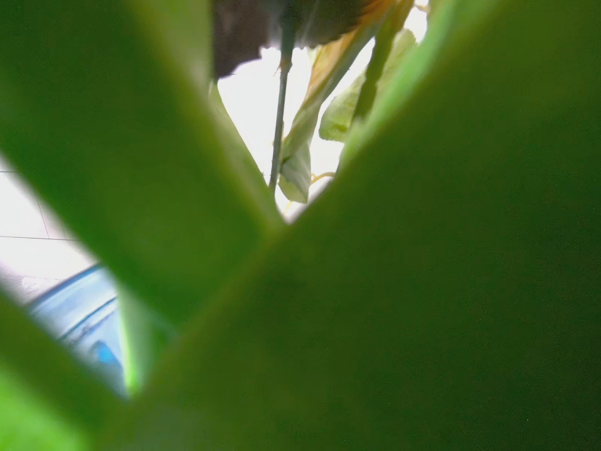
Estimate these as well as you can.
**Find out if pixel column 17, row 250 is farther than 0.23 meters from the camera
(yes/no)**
yes

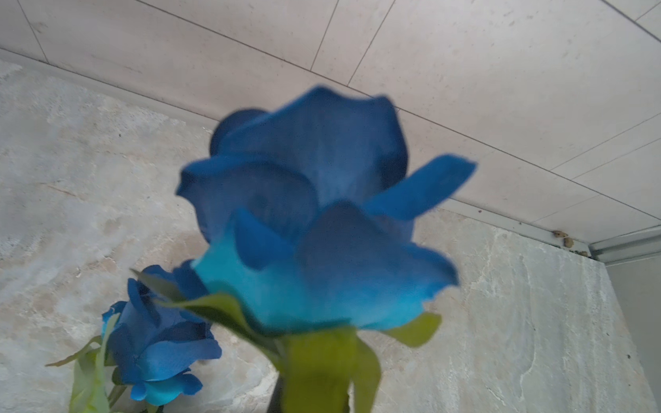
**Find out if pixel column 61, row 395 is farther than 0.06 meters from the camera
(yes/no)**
yes

